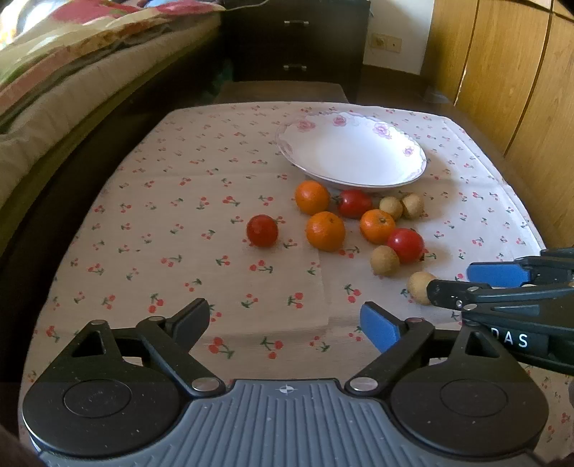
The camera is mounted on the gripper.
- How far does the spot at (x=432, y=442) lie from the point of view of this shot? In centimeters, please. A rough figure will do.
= 4
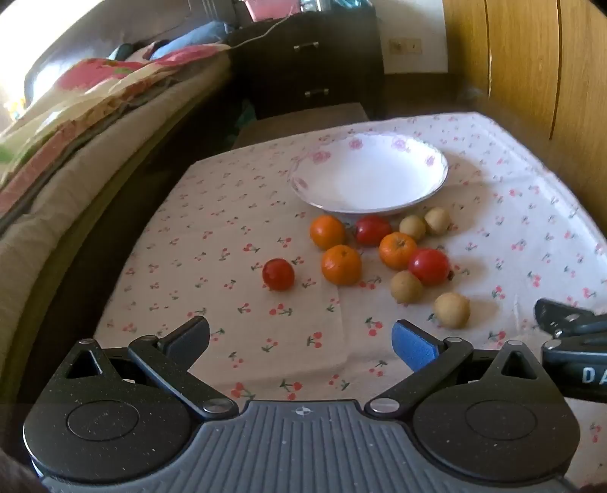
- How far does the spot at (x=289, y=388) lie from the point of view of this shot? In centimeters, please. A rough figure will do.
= 19
